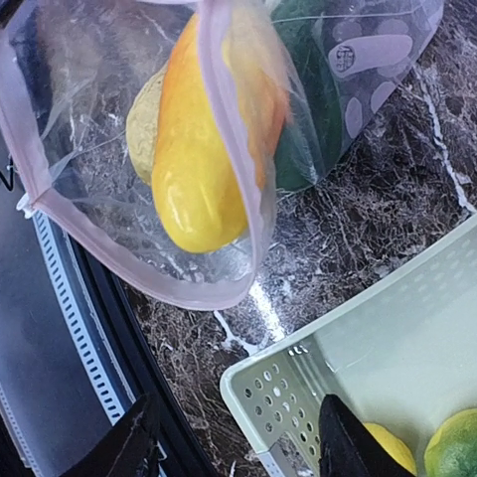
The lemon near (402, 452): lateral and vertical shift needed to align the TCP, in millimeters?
124 right; 146 down
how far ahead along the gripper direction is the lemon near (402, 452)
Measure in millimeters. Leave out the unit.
51
